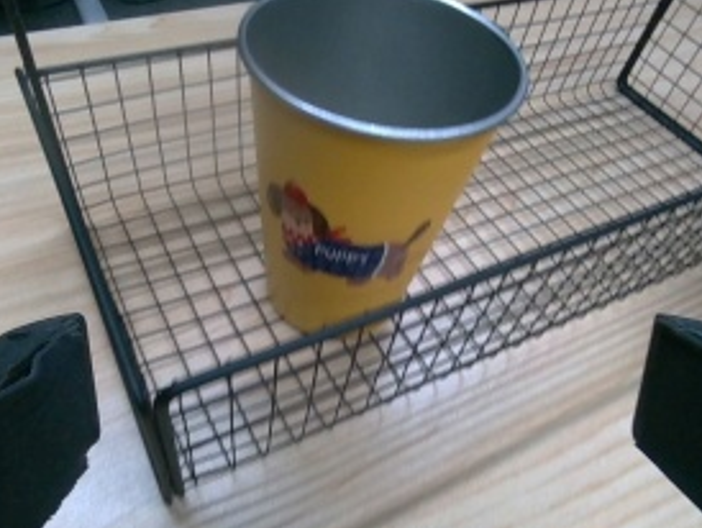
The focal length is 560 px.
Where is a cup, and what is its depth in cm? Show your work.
Pixel: (357, 196)
Endpoints: (258, 166), (489, 139)
Apparent span = sqrt((489 - 258)^2 + (166 - 139)^2) = 233 px
Physical span: about 6.9 cm
Depth = focal length * physical span / apparent span = 560 * 6.9 / 233 = 16.6 cm
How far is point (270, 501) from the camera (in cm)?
19.4
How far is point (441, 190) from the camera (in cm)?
16.3
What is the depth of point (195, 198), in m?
0.277
